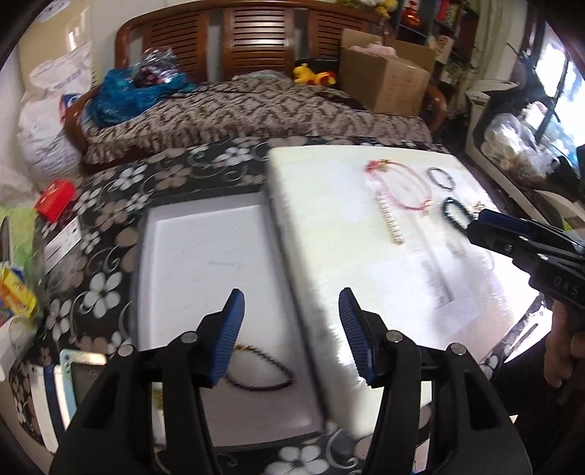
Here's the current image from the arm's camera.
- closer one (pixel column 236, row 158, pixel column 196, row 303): pixel column 196, row 303
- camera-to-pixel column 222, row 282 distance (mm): 248
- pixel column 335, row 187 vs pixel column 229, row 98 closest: pixel column 335, row 187
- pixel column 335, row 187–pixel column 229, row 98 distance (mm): 834
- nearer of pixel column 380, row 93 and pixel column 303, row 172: pixel column 303, row 172
